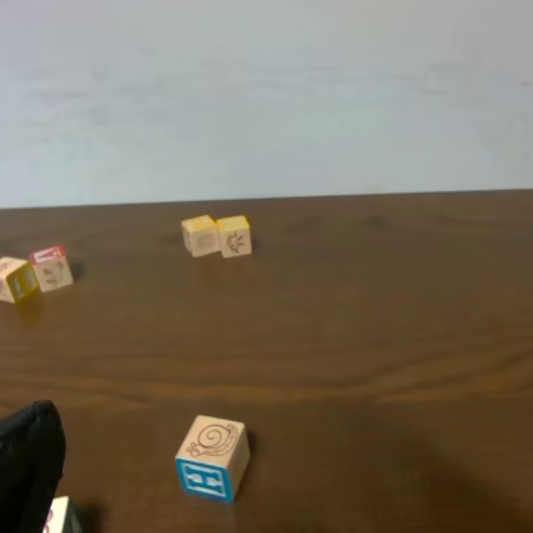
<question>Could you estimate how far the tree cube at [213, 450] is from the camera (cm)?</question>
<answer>25.6</answer>
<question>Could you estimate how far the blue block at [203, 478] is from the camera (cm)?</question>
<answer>25.7</answer>
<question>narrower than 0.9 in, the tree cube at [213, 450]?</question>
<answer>no</answer>
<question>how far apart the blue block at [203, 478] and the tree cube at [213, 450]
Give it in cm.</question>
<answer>1.6</answer>
